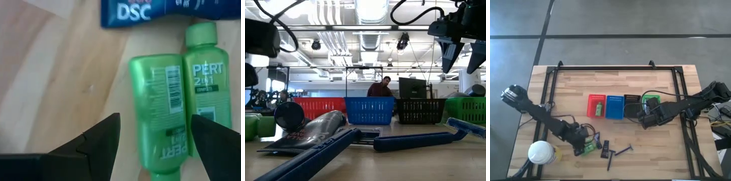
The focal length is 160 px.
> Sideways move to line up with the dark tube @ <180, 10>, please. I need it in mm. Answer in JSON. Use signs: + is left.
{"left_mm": -15}
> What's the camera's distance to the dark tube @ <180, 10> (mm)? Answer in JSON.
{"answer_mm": 105}
